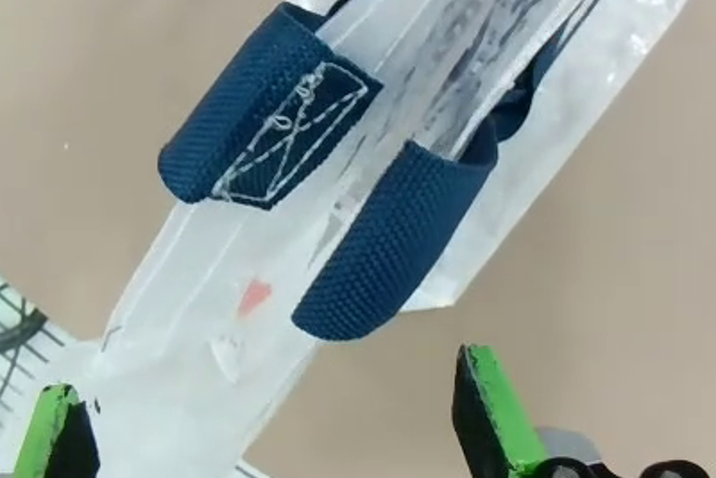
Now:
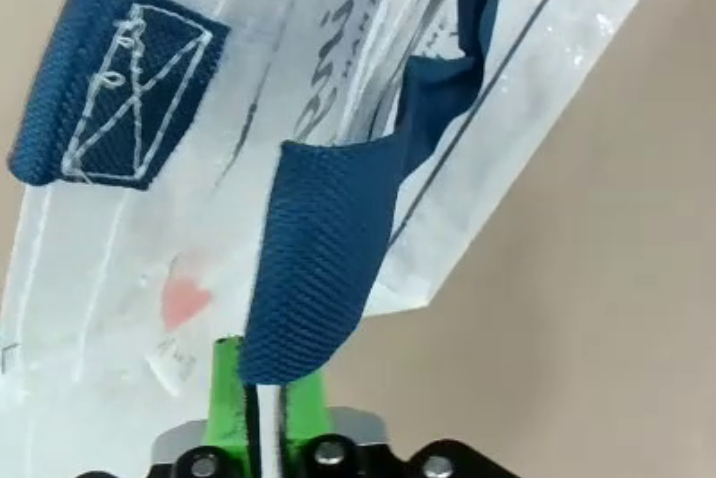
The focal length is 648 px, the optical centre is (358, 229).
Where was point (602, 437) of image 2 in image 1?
[612, 442]
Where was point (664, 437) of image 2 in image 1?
[672, 446]
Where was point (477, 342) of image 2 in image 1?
[498, 343]
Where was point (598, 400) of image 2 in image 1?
[611, 405]
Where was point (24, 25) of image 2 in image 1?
[76, 10]
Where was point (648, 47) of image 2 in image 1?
[678, 69]
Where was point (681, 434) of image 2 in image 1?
[687, 443]
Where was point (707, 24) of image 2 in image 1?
out of view
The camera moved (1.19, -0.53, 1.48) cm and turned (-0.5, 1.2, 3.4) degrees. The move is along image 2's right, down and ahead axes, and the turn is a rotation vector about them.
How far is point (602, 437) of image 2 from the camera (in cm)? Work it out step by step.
Match in image 1: (612, 442)
Lens distortion: too large to triangulate
Estimated depth ≈ 38.1 cm
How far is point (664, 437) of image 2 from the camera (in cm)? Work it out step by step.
Match in image 1: (672, 446)
Lens distortion: too large to triangulate
Estimated depth ≈ 37.4 cm
